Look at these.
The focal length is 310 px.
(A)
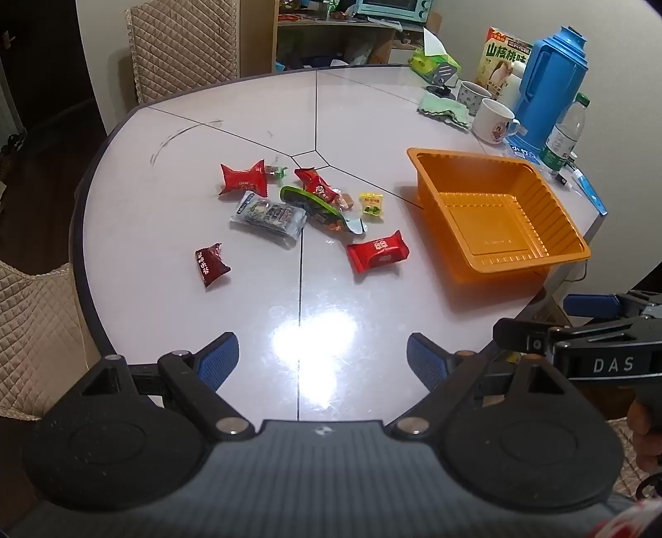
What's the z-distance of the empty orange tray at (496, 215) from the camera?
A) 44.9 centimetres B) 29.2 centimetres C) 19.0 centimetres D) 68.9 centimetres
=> A
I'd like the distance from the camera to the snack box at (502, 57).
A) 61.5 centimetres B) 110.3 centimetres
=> A
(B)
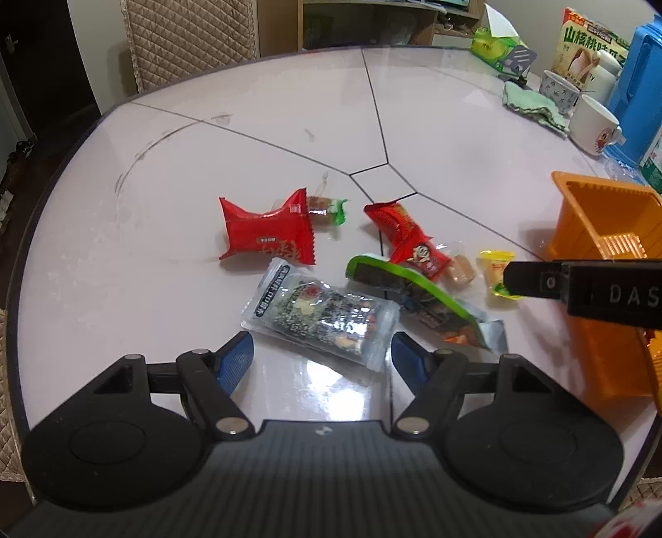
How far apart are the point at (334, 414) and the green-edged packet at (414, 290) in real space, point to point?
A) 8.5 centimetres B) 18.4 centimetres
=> A
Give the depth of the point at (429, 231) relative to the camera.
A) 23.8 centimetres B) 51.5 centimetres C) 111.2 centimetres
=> A
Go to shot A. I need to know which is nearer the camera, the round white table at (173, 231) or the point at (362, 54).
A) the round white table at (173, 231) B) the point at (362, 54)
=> A
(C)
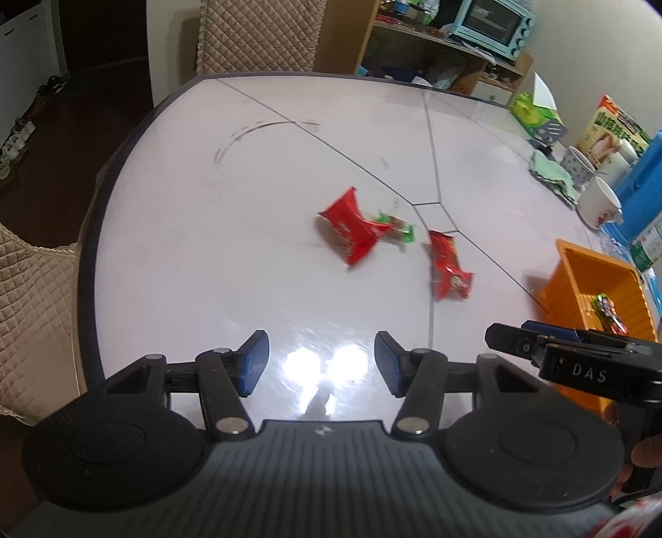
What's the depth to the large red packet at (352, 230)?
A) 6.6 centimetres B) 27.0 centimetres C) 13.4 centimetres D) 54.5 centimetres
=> B
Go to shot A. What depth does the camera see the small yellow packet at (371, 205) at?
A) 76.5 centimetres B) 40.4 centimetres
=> B
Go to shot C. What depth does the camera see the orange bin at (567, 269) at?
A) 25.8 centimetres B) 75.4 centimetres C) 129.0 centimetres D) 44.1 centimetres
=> A
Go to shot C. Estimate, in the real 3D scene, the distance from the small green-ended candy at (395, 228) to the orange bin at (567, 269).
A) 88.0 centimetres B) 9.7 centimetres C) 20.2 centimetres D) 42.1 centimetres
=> C
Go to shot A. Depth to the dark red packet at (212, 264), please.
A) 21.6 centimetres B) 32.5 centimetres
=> B
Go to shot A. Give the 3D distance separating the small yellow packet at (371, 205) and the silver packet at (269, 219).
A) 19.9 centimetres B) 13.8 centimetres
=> B
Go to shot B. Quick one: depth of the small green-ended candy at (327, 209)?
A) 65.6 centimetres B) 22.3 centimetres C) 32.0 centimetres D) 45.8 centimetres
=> B
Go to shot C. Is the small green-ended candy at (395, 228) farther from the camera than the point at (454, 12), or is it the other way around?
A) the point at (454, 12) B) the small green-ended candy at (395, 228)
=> A
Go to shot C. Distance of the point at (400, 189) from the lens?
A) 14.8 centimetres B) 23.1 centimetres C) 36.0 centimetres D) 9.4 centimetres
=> C
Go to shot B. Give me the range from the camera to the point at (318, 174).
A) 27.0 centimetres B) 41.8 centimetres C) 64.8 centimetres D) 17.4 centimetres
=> A
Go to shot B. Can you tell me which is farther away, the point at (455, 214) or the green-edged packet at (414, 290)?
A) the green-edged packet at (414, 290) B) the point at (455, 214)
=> B
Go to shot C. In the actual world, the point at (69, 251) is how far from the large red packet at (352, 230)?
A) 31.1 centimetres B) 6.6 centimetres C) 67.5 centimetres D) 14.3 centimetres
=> C
